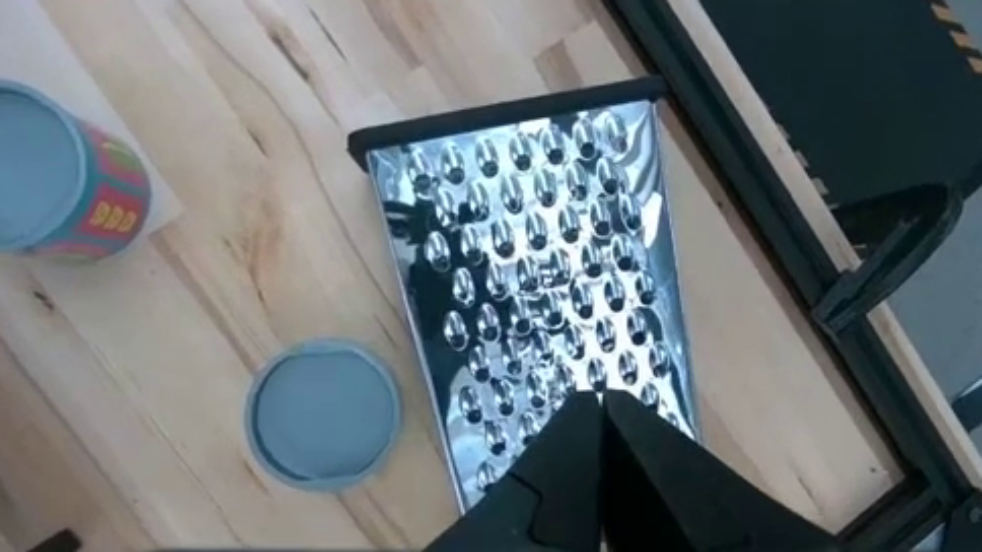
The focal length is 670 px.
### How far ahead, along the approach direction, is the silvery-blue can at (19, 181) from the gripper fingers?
15.8cm.

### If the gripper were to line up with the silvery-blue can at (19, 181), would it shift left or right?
Left.

